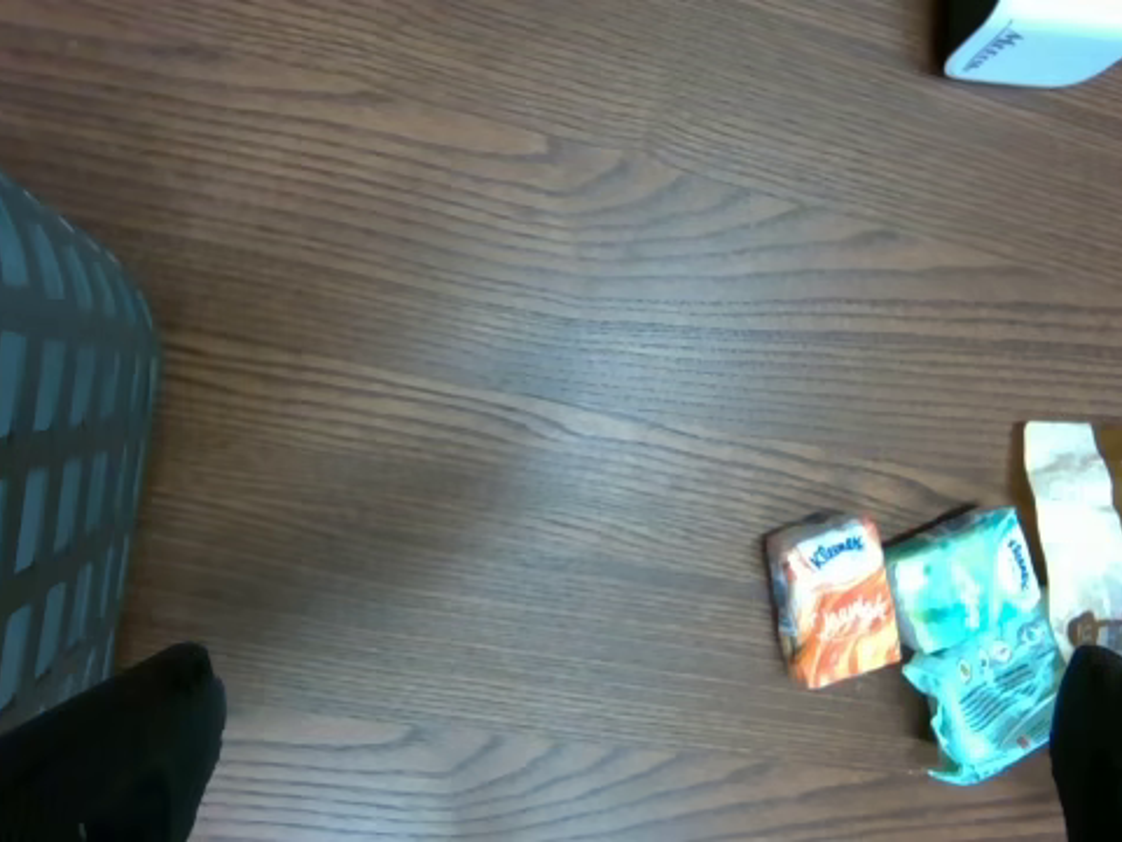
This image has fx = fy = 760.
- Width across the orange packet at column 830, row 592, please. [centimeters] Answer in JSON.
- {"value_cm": 5.4}
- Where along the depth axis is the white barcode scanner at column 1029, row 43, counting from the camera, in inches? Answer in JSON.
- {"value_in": 14.4}
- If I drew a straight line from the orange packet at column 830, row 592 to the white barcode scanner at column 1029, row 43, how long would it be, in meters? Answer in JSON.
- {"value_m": 0.284}
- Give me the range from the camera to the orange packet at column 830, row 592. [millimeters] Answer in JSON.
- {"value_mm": 361}
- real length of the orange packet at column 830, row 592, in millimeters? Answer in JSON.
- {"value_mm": 78}
